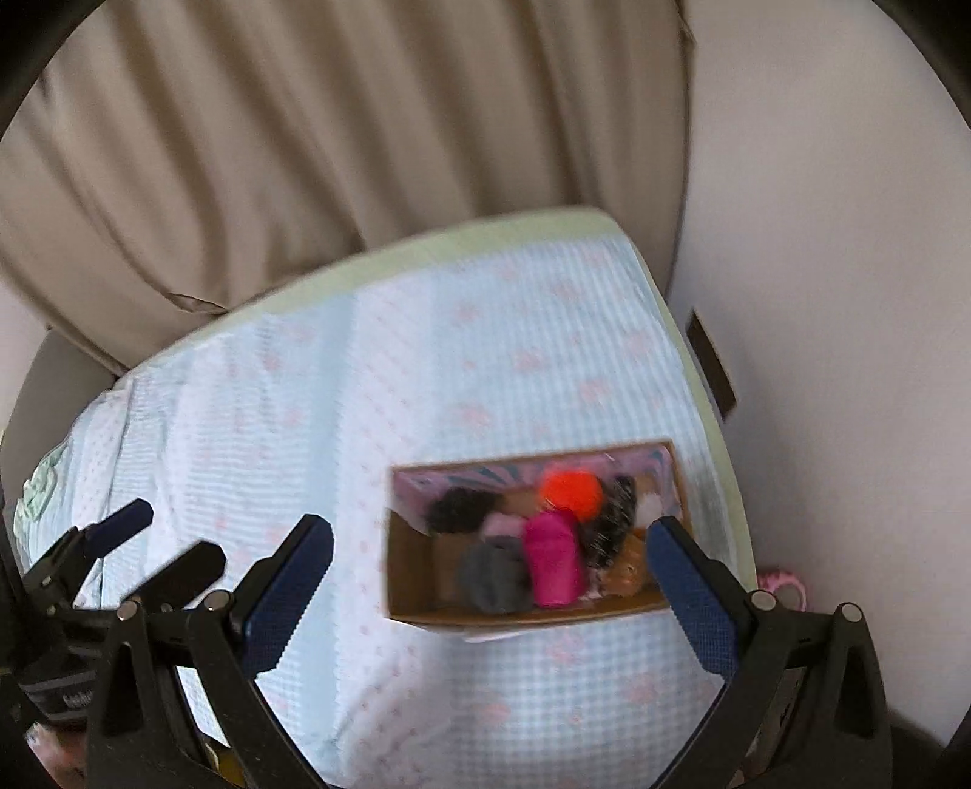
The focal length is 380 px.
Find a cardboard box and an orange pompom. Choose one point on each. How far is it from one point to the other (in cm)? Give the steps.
Cardboard box: at (416, 601), depth ~ 37.1 cm
Orange pompom: at (575, 491), depth ~ 37.1 cm
Difference across the image ~ 21.2 cm
Depth difference = 37.1 - 37.1 = 0.0 cm
Straight-line distance = sqrt(difference across the image**2 + depth difference**2) = sqrt(21.2**2 + 0.0**2) = 21.2 cm
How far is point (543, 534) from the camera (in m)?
0.34
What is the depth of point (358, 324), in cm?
65.7
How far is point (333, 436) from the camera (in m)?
0.56
